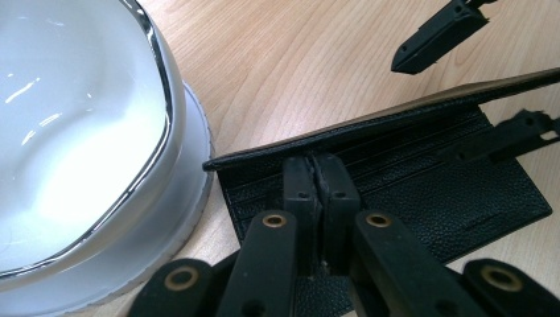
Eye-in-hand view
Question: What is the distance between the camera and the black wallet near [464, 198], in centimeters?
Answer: Its depth is about 17.9 cm.

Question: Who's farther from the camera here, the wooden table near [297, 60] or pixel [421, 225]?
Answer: The wooden table near [297, 60], it's more distant.

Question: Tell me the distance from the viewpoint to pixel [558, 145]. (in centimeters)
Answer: The depth is 20.9 cm.

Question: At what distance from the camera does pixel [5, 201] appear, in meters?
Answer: It's about 0.149 m away.

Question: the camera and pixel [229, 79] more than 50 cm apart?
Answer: no

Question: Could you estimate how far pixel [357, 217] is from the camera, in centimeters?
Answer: Looks like 7.2 cm.

